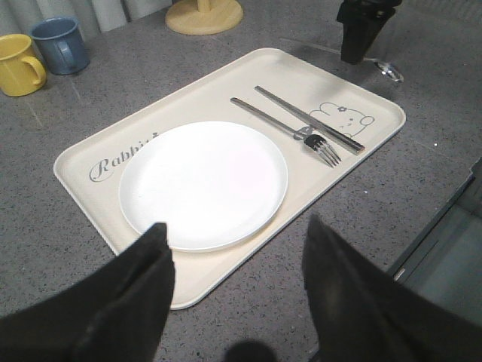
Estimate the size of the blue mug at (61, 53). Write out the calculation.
True size ≈ 9.3 cm
Edge pixels: (51, 18), (67, 74)
Size in the image = √((67 - 51)² + (74 - 18)²) = 58 px
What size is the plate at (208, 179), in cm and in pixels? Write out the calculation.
True size ≈ 18.0 cm
Edge pixels: (120, 186), (287, 186)
Size in the image = 287 - 120 = 167 px
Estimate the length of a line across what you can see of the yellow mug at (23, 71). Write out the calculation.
True size ≈ 9.0 cm
Edge pixels: (23, 35), (23, 95)
Size in the image = 95 - 35 = 60 px
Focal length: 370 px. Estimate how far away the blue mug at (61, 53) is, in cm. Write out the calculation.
Depth = focal length · true size / size in the image = 370 · 9.3 / 58 = 59.3 cm
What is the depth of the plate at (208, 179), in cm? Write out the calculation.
Depth = focal length · true size / size in the image = 370 · 18.0 / 167 = 39.9 cm
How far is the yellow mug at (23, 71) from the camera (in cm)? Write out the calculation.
Depth = focal length · true size / size in the image = 370 · 9.0 / 60 = 55.5 cm
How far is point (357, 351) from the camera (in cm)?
8.0
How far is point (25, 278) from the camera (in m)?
0.355
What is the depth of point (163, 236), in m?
0.103
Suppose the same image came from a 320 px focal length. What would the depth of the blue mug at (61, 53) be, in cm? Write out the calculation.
Depth = focal length · true size / size in the image = 320 · 9.3 / 58 = 51.3 cm
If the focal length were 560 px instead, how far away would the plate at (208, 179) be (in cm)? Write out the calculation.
Depth = focal length · true size / size in the image = 560 · 18.0 / 167 = 60.4 cm
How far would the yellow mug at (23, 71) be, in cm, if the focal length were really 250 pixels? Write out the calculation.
Depth = focal length · true size / size in the image = 250 · 9.0 / 60 = 37.5 cm
